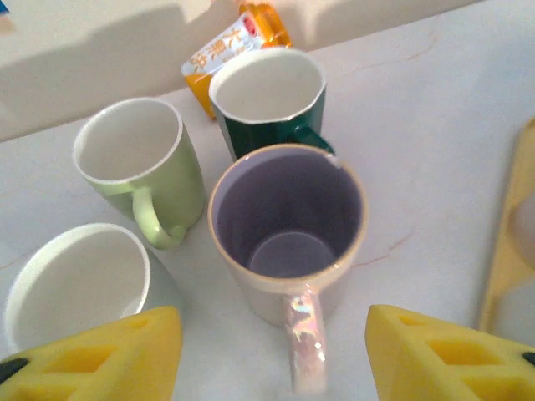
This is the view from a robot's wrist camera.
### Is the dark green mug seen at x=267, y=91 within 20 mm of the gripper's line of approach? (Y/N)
N

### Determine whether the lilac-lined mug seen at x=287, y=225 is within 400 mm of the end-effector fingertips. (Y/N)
Y

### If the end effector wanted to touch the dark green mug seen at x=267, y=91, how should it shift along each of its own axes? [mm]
left 3, up 39, forward 189

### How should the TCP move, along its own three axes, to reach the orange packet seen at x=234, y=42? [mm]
left 38, up 73, forward 299

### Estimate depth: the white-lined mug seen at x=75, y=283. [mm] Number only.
204

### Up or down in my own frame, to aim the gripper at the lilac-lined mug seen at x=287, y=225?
down

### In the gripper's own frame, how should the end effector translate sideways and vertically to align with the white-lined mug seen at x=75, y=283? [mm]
left 123, down 64

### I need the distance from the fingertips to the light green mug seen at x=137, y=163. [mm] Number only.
225

